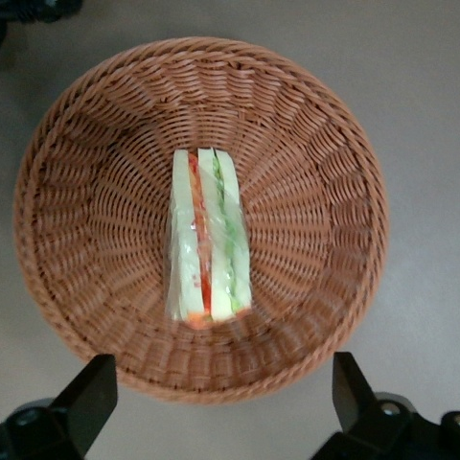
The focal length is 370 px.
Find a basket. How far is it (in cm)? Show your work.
Location: (80, 144)
Endpoints: (38, 127), (365, 311)
Apparent size = √((365 - 38)² + (311 - 127)²) = 375 px
Real size ≈ 29.0 cm
Distance = focal length × real size / apparent size = 370 × 29.0 / 375 = 28.6 cm
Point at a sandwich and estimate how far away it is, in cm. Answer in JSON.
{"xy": [207, 241], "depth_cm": 25.3}
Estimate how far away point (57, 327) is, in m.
0.296
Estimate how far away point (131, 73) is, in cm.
27.5
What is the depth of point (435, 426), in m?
0.104
